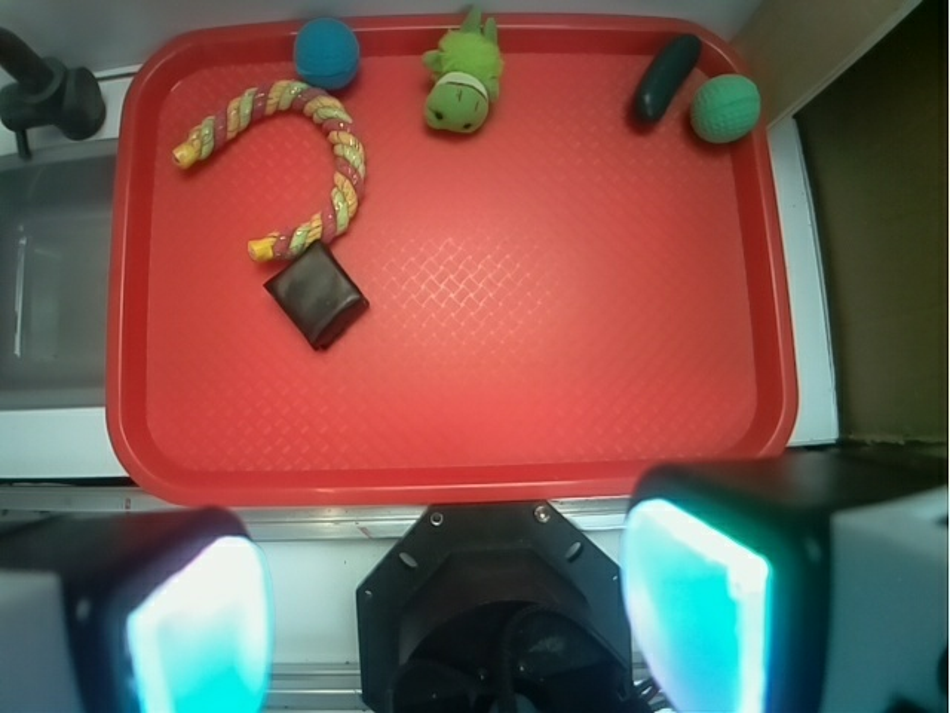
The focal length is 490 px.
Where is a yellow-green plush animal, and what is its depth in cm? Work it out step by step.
Location: (460, 91)
Edges: (432, 71), (502, 69)
Size in the image = √((502 − 432)² + (71 − 69)²) = 70 px
Actual size ≈ 4.3 cm
Depth = focal length × actual size / size in the image = 490 × 4.3 / 70 = 30.1 cm
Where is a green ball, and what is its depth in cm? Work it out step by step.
Location: (726, 109)
Edges: (690, 108), (760, 108)
Size in the image = 760 − 690 = 70 px
Actual size ≈ 4.2 cm
Depth = focal length × actual size / size in the image = 490 × 4.2 / 70 = 29.4 cm
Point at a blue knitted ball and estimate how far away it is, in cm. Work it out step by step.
Location: (328, 54)
Edges: (294, 54), (359, 54)
Size in the image = 359 − 294 = 65 px
Actual size ≈ 4.0 cm
Depth = focal length × actual size / size in the image = 490 × 4.0 / 65 = 30.2 cm
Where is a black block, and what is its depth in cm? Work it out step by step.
Location: (315, 294)
Edges: (292, 262), (345, 329)
Size in the image = √((345 − 292)² + (329 − 262)²) = 85 px
Actual size ≈ 5.0 cm
Depth = focal length × actual size / size in the image = 490 × 5.0 / 85 = 28.8 cm
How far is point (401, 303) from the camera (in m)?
0.30
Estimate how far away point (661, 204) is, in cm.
31.0
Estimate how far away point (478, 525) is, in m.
0.27
